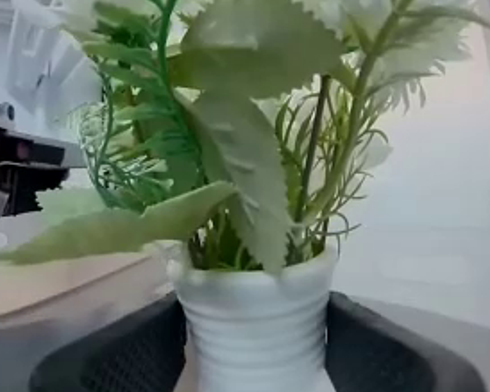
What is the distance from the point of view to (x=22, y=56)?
1604 mm

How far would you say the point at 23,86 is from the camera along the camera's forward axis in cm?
212.9

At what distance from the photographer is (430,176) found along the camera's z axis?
686mm

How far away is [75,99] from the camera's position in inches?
76.15

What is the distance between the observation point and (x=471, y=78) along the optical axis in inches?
22.22

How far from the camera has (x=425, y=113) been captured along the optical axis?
2.197 ft
